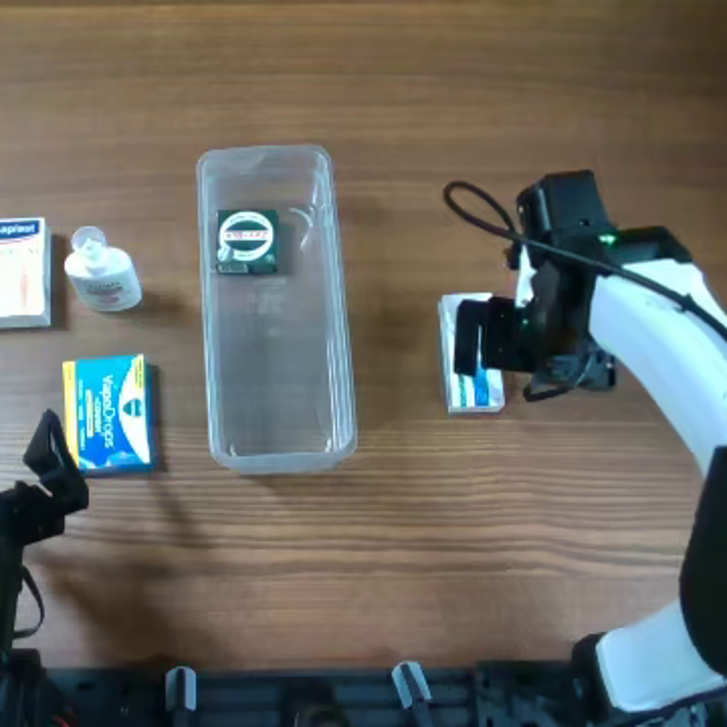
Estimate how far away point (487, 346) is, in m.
0.791
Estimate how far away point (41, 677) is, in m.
0.702
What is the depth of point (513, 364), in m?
0.788
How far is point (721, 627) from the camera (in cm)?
46.6
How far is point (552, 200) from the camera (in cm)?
70.0
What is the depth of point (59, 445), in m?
0.767
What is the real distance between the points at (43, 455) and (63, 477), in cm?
2.5
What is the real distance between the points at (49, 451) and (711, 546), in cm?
46.4
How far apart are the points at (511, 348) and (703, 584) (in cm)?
33.8
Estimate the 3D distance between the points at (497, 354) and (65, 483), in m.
0.375
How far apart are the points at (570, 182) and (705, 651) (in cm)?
35.8
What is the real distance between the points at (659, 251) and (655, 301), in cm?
6.2
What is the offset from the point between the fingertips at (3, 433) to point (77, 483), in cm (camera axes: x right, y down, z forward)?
7.6, 3.6, -5.5
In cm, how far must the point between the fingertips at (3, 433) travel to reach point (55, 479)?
10.1
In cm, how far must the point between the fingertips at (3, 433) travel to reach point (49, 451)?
10.1
